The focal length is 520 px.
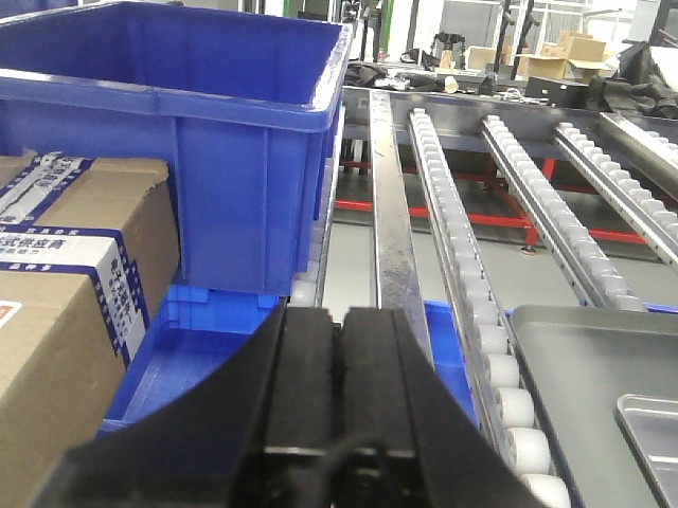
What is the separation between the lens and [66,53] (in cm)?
58.3

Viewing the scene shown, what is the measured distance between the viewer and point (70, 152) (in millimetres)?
390

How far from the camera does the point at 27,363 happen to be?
0.765 feet

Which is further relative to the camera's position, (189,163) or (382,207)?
(382,207)

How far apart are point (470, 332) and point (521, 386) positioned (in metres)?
0.066

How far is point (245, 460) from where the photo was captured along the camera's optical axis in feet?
0.210

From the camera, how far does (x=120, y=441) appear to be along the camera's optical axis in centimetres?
6.5

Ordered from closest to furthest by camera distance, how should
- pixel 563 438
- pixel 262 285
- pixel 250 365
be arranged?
pixel 250 365, pixel 563 438, pixel 262 285

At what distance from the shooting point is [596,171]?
32.98 inches

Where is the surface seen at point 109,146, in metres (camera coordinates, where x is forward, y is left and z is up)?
(0.384, 0.158, 0.062)

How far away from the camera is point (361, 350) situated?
0.332 ft

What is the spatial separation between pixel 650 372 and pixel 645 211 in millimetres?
378

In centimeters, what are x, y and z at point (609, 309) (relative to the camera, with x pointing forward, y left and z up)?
(46.3, -24.8, -6.9)

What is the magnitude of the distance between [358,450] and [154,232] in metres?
0.322

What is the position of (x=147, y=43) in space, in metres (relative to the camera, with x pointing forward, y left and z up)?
(0.742, 0.252, 0.264)

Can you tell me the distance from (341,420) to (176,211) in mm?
349

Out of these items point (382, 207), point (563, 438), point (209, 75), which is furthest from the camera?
point (209, 75)

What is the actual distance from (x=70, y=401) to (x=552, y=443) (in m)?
0.294

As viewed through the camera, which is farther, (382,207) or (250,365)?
(382,207)

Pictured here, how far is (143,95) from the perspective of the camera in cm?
34.9

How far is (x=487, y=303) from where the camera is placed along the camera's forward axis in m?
0.471

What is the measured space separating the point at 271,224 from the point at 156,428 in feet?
1.115

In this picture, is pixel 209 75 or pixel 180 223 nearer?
pixel 180 223
